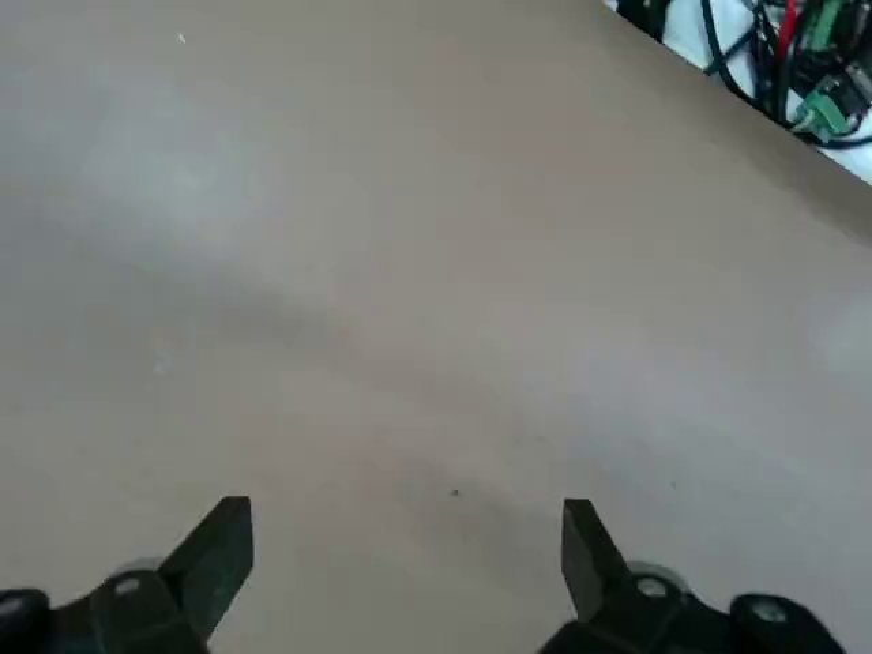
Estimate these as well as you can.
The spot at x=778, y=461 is 0.0 centimetres above the floor.
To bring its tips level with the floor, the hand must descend 16.0 centimetres.
